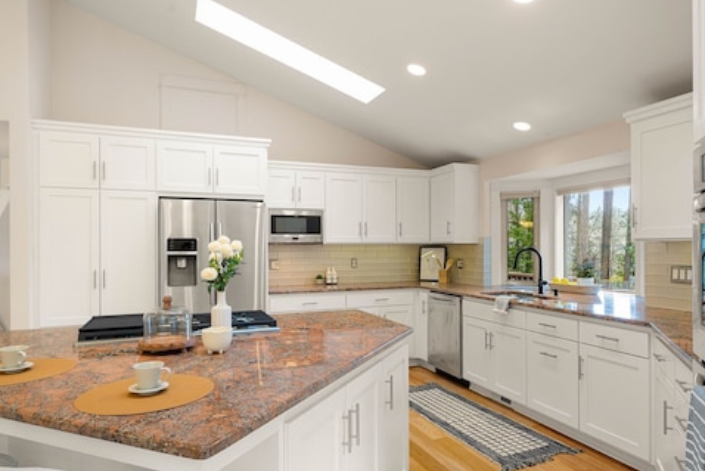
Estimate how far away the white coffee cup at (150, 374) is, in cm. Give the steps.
Edges: (133, 370), (167, 370)
Actual span ≈ 9.3 cm
Span in pixels = 167 - 133 = 34 px
Focal length ≈ 510 px
Distance from the camera = focal length · actual span / span in pixels = 510 · 9.3 / 34 = 139.5 cm
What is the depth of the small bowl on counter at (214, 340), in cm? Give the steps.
Edges: (200, 339), (232, 339)
Actual span ≈ 12.0 cm
Span in pixels = 232 - 200 = 32 px
Distance from the camera = focal length · actual span / span in pixels = 510 · 12.0 / 32 = 191.2 cm
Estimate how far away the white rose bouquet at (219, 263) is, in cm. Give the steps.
Edges: (228, 236), (213, 292)
Actual span ≈ 23.8 cm
Span in pixels = √((228 - 213)² + (292 - 236)²) = 58 px
Distance from the camera = focal length · actual span / span in pixels = 510 · 23.8 / 58 = 209.3 cm
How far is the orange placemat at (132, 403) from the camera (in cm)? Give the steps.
Edges: (73, 403), (214, 386)
Actual span ≈ 37.4 cm
Span in pixels = √((214 - 73)² + (403 - 386)²) = 142 px
Distance from the camera = focal length · actual span / span in pixels = 510 · 37.4 / 142 = 134.3 cm
